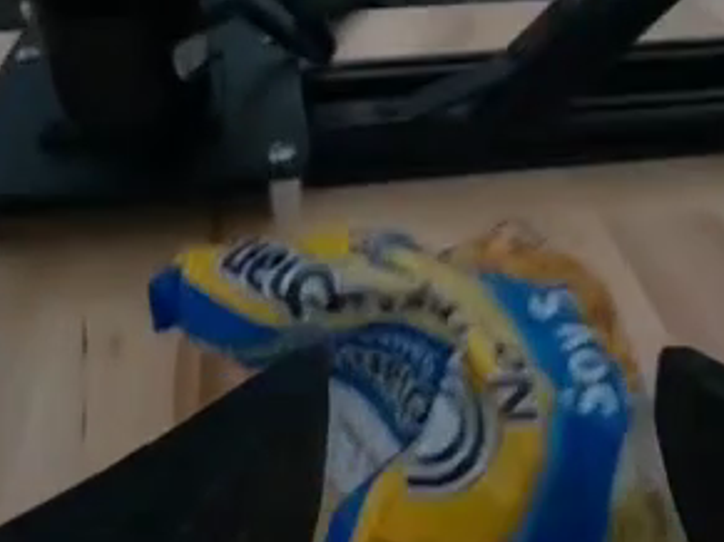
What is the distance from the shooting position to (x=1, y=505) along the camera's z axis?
0.205 m

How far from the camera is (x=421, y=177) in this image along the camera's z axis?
324mm

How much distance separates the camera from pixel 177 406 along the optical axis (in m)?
0.229

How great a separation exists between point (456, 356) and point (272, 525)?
2.85 inches

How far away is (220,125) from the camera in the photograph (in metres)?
0.305

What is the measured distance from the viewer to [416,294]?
15.8 centimetres

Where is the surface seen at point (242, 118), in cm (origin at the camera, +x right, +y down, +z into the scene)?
(-4.4, -5.8, 30.9)

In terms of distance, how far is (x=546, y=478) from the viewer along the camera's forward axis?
131 mm

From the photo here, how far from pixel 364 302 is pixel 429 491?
43 millimetres

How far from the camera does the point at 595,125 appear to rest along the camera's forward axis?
327mm

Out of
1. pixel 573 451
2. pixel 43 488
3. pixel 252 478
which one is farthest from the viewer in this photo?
pixel 43 488

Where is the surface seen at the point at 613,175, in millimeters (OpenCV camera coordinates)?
(104, -39, 323)

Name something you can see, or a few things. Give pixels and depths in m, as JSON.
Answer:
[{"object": "packet", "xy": [441, 416], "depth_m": 0.140}]

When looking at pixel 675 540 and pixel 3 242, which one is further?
pixel 3 242

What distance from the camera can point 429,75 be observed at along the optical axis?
0.360 meters

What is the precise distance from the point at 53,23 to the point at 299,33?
4.15 inches

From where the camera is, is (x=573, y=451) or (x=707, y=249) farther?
(x=707, y=249)
